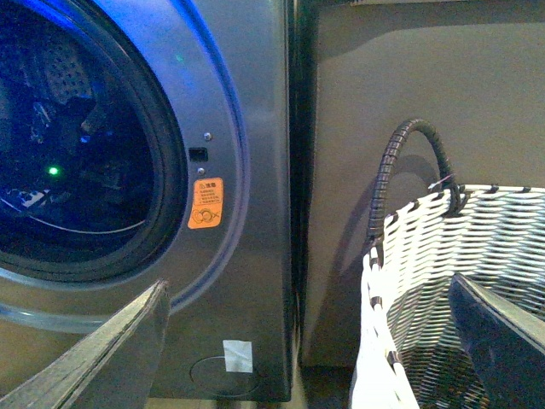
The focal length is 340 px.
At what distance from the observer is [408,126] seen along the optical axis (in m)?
0.261

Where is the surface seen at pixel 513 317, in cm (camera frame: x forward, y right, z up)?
(7.7, 5.5, -2.6)

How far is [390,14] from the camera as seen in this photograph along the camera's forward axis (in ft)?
0.911

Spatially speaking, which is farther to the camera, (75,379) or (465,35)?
(465,35)

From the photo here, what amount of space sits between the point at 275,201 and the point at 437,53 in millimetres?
195

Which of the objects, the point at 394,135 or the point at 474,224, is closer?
the point at 394,135

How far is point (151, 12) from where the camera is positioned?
269mm

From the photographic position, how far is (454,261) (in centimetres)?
37.4

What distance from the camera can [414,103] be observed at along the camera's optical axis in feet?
1.017

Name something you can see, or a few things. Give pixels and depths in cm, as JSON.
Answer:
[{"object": "woven basket", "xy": [443, 239], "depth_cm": 35.3}]

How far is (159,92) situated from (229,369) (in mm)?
389

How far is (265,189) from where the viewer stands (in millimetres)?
341

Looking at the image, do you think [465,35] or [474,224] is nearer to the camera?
[465,35]

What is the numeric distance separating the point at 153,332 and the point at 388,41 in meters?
0.294

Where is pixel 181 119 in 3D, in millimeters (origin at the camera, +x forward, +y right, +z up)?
(313, -84, 78)

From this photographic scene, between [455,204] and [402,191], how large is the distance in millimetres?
53

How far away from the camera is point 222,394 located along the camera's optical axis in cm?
52.8

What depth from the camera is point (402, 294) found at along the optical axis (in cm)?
36.7
